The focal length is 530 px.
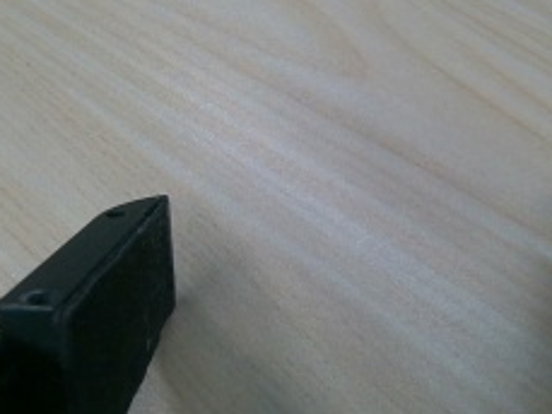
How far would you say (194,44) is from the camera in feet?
0.455

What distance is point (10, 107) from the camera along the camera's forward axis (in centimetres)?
13.4

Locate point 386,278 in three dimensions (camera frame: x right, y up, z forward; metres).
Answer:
(0.023, -0.015, 0.107)

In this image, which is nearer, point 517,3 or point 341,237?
point 341,237

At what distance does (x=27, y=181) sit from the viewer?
0.124 metres

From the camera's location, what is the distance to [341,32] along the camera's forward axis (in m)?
0.138

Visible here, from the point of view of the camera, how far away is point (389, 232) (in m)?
0.112

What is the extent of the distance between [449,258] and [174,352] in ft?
0.192

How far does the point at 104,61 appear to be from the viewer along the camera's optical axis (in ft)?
0.455

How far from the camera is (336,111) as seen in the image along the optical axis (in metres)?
0.126

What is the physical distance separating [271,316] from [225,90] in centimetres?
5.8

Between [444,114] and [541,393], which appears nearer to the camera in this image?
[541,393]

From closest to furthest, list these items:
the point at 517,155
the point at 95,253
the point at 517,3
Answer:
the point at 95,253 → the point at 517,155 → the point at 517,3

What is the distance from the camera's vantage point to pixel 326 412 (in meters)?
0.097

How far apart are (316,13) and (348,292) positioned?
7.9cm

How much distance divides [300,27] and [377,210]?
5.7cm

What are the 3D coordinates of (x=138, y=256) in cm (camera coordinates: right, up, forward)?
(-2.0, -0.7, 7.8)

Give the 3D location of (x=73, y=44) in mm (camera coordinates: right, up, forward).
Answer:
(-53, 43, 142)

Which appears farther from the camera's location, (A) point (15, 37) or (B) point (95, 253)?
(A) point (15, 37)

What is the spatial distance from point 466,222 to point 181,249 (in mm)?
62

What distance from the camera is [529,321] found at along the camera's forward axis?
10.1cm

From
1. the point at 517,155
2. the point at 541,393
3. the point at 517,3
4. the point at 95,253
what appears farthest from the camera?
the point at 517,3

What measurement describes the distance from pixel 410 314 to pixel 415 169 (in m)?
0.034
